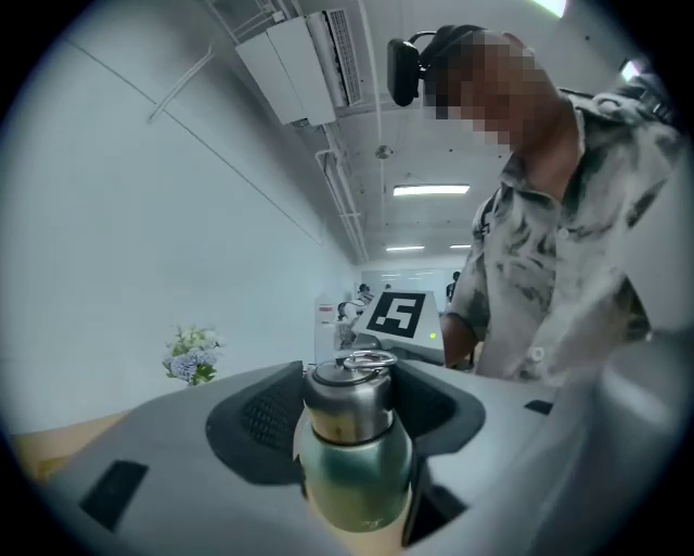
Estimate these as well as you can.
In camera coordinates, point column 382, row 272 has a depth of 5.99m.
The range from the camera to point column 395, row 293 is 0.18m.
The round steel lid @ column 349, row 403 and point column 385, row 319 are 0.11m apart.
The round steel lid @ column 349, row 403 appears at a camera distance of 0.07m.
